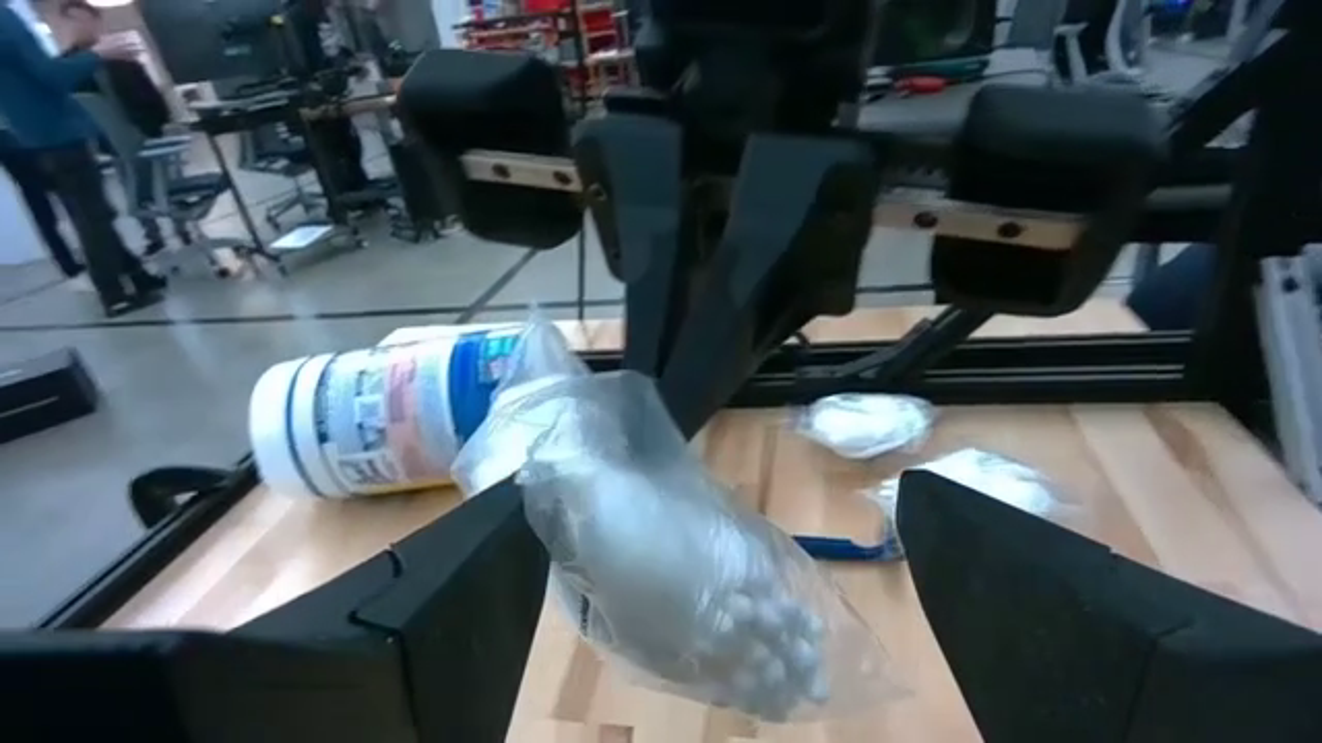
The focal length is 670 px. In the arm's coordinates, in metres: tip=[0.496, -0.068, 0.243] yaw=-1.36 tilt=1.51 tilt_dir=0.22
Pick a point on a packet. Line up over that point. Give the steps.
Packet: at (662, 525)
Spot straight below the gripper: (730, 534)
Error right in the picture ≈ -0.011 m
Error up in the picture ≈ -0.005 m
Picture right, in the arm's axes = (cos(yaw), sin(yaw)) = (cos(-1.36), sin(-1.36)) = (0.209, -0.978)
Picture up, in the arm's axes = (-sin(yaw), cos(yaw)) = (0.978, 0.209)
Move = error right * picture right + error up * picture up = -0.011 * (0.209, -0.978) + (-0.005) * (0.978, 0.209) = (-0.007, 0.010) m
New position = tip + move = (0.496, -0.068) + (-0.007, 0.010) = (0.489, -0.058) m
Length of the move = sqrt((-0.007)^2 + 0.010^2) = 0.012 m
Lined up before moving (within 0.02 m)? 0.012 < 0.02, so yes
